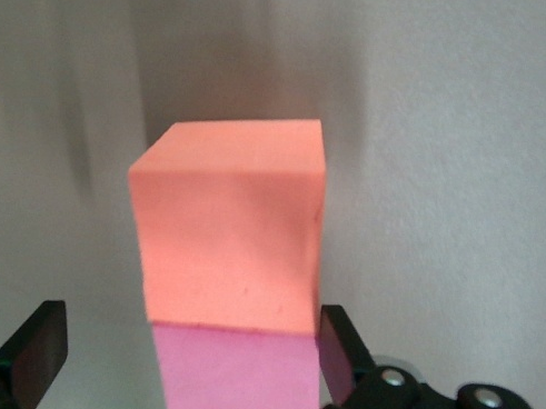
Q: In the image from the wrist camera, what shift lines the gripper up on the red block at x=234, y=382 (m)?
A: Right by 0.015 m and down by 0.014 m.
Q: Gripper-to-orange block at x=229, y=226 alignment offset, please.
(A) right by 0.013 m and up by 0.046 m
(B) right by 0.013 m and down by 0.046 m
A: A
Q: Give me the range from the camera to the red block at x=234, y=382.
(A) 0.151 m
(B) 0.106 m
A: A
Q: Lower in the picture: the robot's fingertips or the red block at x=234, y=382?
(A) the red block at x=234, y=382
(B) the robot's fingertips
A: A
